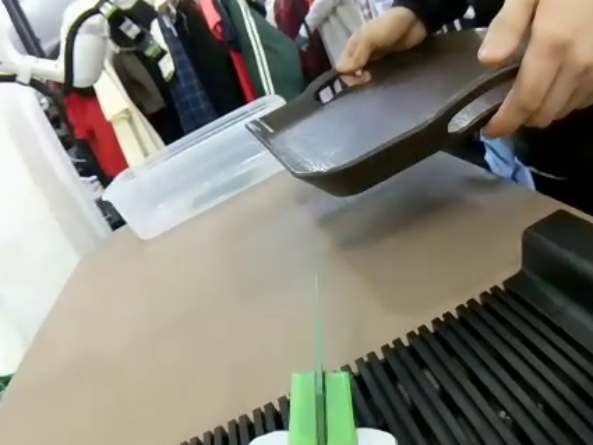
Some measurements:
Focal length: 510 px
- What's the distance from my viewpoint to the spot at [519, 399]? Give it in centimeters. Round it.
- It's about 19 centimeters away.
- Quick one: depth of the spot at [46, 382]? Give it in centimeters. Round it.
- About 48 centimeters.
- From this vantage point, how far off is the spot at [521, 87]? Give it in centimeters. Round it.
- It's about 29 centimeters away.
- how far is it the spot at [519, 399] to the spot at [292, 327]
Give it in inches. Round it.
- Estimated: 8 inches.
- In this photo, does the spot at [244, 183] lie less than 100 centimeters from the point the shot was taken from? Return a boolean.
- True
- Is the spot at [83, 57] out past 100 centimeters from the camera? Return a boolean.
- False
